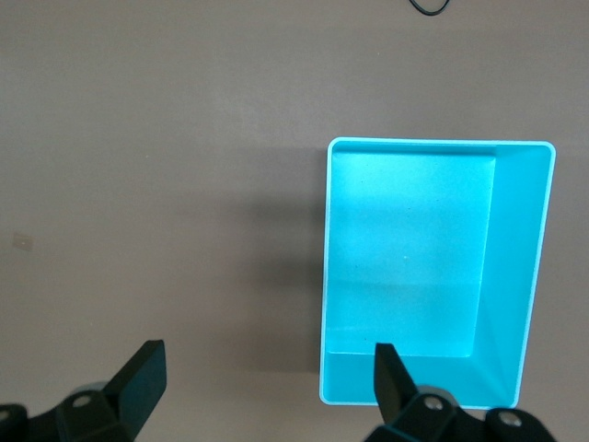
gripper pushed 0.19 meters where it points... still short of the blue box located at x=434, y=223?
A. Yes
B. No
A.

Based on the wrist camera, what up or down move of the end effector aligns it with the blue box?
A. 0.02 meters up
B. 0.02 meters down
A.

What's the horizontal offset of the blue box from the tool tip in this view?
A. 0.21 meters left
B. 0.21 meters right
B.

